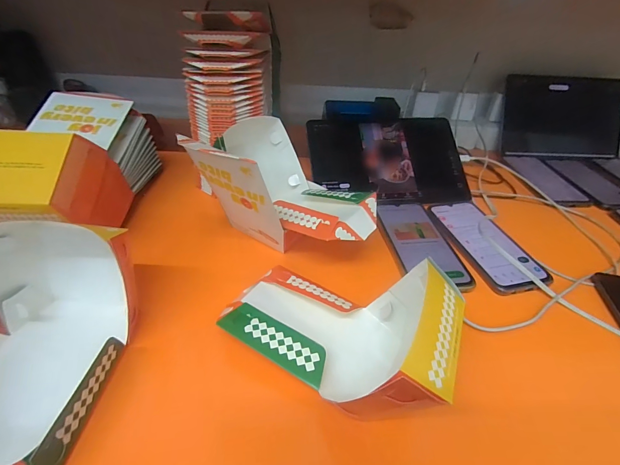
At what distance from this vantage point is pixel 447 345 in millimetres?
230

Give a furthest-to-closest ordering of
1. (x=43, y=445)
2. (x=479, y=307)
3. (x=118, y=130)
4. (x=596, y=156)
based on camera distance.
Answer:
(x=596, y=156), (x=118, y=130), (x=479, y=307), (x=43, y=445)

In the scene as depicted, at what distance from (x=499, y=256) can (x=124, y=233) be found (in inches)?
16.62

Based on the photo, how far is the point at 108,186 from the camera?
404 mm

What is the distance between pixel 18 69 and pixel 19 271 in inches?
23.67

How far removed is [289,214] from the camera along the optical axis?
39.0 centimetres

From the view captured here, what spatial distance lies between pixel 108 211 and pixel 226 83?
8.59 inches

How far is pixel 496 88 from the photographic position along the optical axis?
2.193ft

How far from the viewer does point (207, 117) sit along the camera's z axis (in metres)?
0.455

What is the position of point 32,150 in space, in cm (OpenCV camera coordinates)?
(-28.7, -8.5, 34.3)

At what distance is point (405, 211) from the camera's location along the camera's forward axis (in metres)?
0.489

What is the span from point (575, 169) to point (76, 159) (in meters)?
0.794

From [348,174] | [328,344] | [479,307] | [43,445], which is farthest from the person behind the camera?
[348,174]

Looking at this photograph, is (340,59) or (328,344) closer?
(328,344)

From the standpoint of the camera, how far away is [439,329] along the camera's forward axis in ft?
0.759

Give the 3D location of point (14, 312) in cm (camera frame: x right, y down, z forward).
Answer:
(-27.6, 7.5, 31.0)

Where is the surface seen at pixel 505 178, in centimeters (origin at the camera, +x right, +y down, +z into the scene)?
(35.0, -9.7, 59.2)

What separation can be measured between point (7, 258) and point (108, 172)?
0.145 meters

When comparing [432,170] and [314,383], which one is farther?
[432,170]

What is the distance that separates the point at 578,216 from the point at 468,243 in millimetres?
208

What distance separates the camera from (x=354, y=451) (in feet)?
1.058

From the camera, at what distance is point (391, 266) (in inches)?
16.48

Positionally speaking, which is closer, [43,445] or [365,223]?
[43,445]
